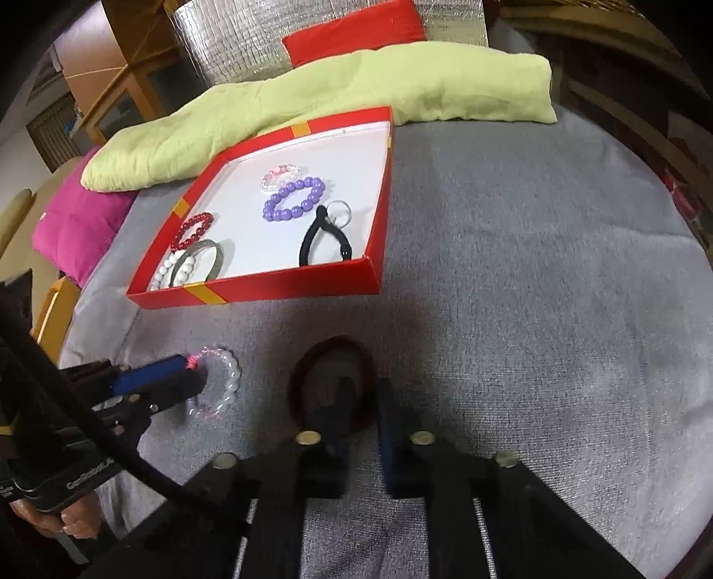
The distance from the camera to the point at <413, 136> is 10.4 in.
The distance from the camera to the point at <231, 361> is 6.2 in.
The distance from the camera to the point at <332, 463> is 2.9 in.
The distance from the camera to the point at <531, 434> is 4.0 in.
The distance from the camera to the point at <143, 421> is 4.0 in.
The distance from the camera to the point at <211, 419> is 5.5 in.
